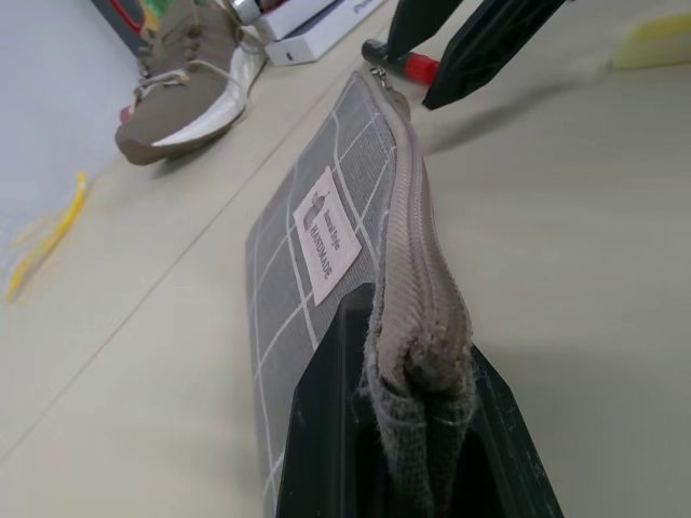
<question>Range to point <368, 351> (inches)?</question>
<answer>I'd estimate 2.5 inches.</answer>
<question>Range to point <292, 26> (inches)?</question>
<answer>I'd estimate 18.7 inches.</answer>
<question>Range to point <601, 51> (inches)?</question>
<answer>I'd estimate 8.8 inches.</answer>
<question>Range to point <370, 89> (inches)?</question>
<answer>I'd estimate 6.3 inches.</answer>
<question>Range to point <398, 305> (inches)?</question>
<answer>I'd estimate 2.5 inches.</answer>
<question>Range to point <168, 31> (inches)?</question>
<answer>I'd estimate 17.3 inches.</answer>
